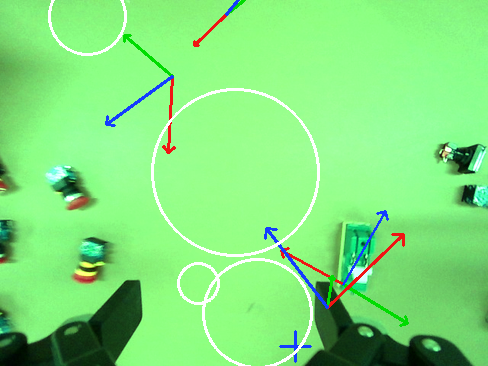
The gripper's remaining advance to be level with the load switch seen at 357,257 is 0.342 metres.
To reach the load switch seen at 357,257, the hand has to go right.
